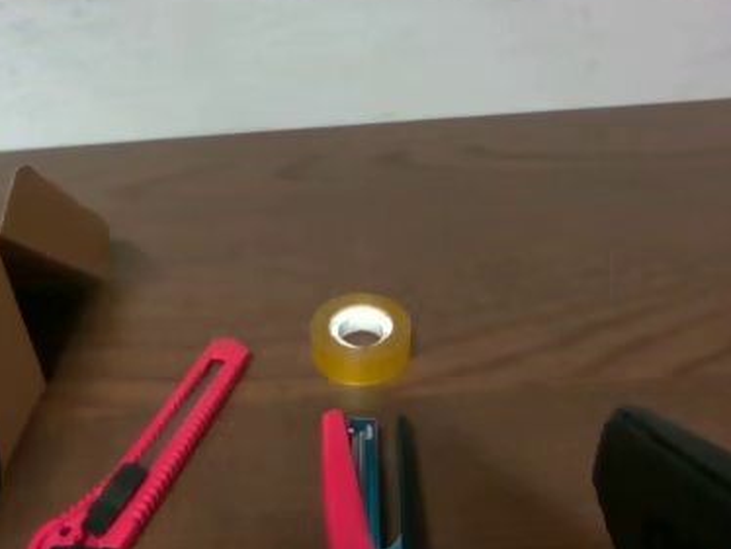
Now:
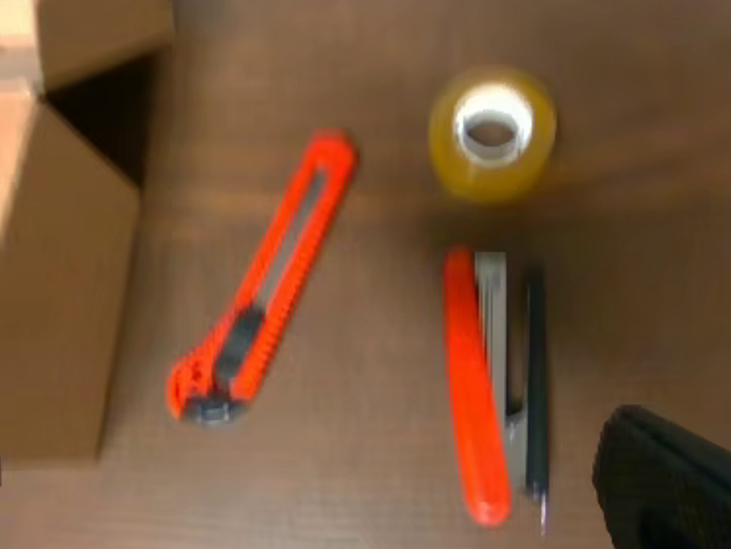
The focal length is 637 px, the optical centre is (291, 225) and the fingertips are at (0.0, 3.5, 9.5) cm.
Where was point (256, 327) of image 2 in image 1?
[139, 482]
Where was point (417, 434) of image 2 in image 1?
out of view
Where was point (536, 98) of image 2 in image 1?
[396, 309]
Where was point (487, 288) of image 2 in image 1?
[360, 445]
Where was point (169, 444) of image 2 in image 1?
out of view
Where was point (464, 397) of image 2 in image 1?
[339, 530]
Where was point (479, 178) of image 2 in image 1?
[352, 362]
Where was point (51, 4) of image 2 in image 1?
[26, 180]
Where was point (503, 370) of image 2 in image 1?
[377, 513]
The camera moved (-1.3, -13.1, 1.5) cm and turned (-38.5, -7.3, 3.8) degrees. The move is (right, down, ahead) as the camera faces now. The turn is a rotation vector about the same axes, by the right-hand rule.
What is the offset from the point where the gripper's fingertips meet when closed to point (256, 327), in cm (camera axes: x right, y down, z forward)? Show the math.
In image 1: (139, 482)
Lens distortion: small
With the camera's turn undone = (139, 482) rotated by (38.5, 7.3, -3.8) degrees = (231, 41)
Disparity in y = 41 − 327 = -286 px
Pixels from centre = 41 − 225 = -184 px
Depth = (focal length × move down − pixels from centre × move ahead) / disparity = (637 × (-13.1) − (-184) × 1.5) / (-286) = (-8344.7 − (-276)) / (-286) = -8068.7 / (-286) = 28.2 cm
Right of the camera = (x − centre x) × depth / focal length = (256 − 291) × 28.2 / 637 = -1.5 cm
Down from the camera = (y − centre y) × depth / focal length = (327 − 225) × 28.2 / 637 = 4.5 cm
Offset = (right, down, depth) − fingertips = (-1.5, 4.5, 28.2) − (0.0, 3.5, 9.5) = (-1.5, 1.0, 18.7) cm
Would closing now pinch that exact spot? no
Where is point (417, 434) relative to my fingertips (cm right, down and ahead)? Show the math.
In image 1: out of view, so can't triangulate
Depth ≈ 26.1 cm
Right of the camera = (x − centre x) × depth / focal length = (417 − 291) × 26.1 / 637 = 5.2 cm
Down from the camera = (y − centre y) × depth / focal length = (434 − 225) × 26.1 / 637 = 8.6 cm
Offset = (right, down, depth) − fingertips = (5.2, 8.6, 26.1) − (0.0, 3.5, 9.5) = (5.2, 5.1, 16.6) cm
Would closing now pinch that exact spot? no
